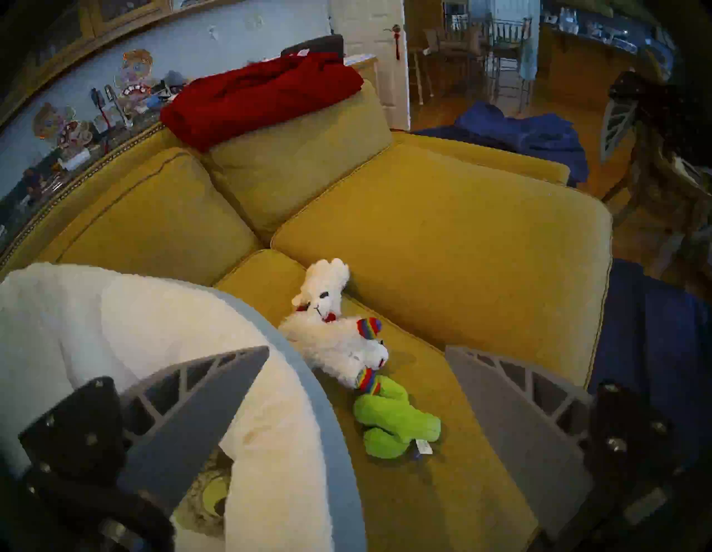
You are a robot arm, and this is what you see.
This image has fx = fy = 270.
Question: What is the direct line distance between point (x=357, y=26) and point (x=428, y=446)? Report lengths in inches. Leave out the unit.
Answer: 115.9

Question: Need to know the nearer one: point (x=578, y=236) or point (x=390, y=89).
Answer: point (x=578, y=236)

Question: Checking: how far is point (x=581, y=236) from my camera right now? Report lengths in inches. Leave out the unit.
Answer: 20.0

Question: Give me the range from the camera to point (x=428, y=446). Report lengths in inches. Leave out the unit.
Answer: 11.2

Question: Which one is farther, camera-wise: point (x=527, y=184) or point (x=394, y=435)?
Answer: point (x=527, y=184)

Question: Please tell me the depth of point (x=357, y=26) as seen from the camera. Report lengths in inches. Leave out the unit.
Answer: 79.7

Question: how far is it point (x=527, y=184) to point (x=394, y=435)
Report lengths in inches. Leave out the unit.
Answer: 26.0

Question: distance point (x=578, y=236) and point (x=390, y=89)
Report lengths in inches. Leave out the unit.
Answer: 95.9

